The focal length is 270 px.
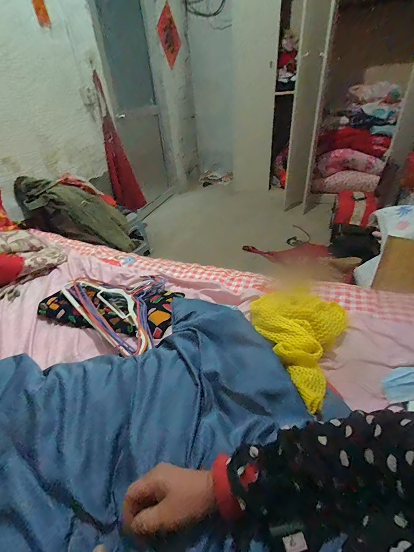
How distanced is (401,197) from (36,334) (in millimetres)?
2445

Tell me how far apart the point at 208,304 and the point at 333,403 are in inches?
14.22

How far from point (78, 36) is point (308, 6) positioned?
1662mm

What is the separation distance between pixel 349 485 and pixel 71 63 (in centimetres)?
228.4

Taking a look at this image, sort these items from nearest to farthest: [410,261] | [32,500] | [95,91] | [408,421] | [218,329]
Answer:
1. [408,421]
2. [32,500]
3. [218,329]
4. [410,261]
5. [95,91]

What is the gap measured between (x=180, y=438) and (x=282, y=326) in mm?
328

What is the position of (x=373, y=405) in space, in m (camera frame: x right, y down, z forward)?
(0.343, 0.268, 0.554)

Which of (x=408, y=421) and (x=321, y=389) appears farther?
(x=321, y=389)

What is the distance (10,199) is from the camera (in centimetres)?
141.3

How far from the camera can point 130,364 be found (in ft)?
1.78

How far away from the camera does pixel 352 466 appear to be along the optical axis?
11.29 inches

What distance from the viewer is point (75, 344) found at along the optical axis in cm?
72.6

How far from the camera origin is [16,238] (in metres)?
1.04

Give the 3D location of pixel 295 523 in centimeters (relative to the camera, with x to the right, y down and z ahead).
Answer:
(9.8, 27.3, 29.6)

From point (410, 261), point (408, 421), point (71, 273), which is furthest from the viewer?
point (410, 261)

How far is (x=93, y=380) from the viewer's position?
1.663 ft

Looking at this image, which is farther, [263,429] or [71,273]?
[71,273]

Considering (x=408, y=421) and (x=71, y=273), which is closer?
(x=408, y=421)

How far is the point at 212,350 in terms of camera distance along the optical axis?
53.7cm

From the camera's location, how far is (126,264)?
1004mm

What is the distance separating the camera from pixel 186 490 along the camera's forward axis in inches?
13.10

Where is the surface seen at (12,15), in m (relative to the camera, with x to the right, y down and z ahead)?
(-0.993, -1.327, 1.369)

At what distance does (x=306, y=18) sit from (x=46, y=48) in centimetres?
187.5
